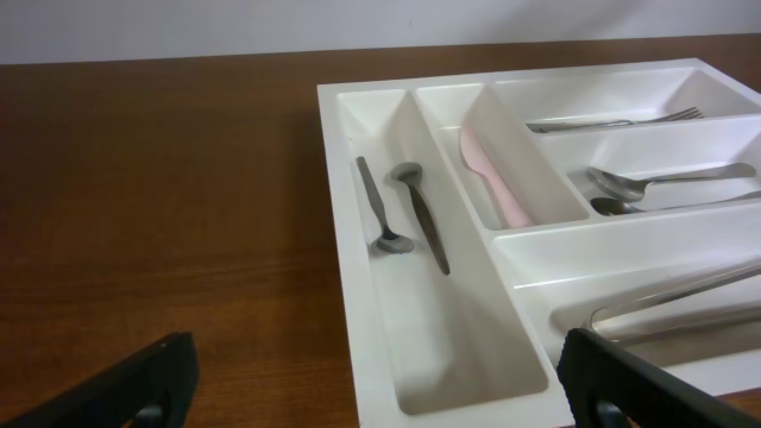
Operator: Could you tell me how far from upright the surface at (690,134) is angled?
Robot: 11°
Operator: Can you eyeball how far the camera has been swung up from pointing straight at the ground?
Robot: 45°
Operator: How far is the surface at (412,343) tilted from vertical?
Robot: 90°
